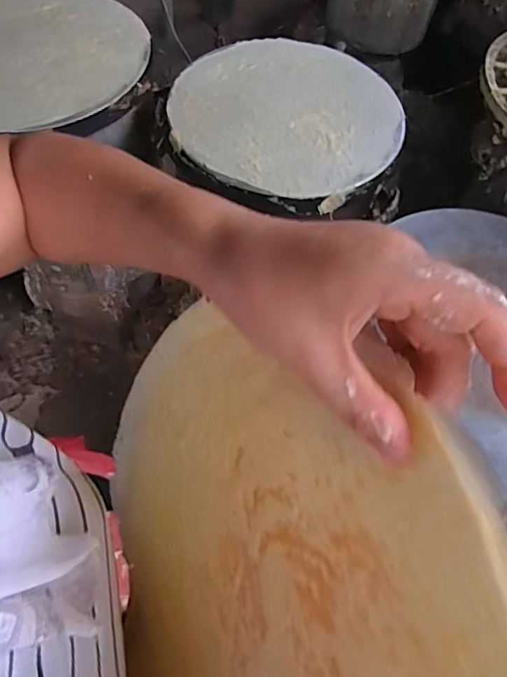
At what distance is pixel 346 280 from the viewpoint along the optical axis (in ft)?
0.581

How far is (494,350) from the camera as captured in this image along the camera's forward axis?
17.5 centimetres

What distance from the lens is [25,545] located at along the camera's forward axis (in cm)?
25.4

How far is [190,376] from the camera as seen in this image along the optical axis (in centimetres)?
34.8

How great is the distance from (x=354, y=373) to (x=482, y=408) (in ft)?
1.437

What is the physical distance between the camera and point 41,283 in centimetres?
116.5

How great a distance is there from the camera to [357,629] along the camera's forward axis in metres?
0.235

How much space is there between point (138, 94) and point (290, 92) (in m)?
0.246

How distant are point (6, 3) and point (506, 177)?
0.928 m

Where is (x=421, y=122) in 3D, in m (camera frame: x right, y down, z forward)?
(0.614, -0.788, 1.749)

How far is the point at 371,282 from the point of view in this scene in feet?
0.571

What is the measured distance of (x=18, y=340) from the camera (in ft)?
4.594

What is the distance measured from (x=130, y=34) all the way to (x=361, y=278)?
842 millimetres

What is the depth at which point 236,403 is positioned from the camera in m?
0.302

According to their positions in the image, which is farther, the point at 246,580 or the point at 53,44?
the point at 53,44

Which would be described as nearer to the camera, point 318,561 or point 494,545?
point 494,545

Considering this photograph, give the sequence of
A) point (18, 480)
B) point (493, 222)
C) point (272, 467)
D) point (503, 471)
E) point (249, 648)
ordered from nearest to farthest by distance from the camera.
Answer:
point (18, 480) → point (272, 467) → point (249, 648) → point (503, 471) → point (493, 222)

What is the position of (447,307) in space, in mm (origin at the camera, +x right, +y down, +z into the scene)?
(65, -11, 171)

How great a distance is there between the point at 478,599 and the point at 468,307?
89 mm

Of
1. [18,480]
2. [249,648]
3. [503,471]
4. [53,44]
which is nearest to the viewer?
[18,480]

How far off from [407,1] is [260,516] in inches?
64.53

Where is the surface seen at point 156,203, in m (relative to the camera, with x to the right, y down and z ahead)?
(-0.046, -0.066, 0.241)

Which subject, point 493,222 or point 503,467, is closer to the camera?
point 503,467
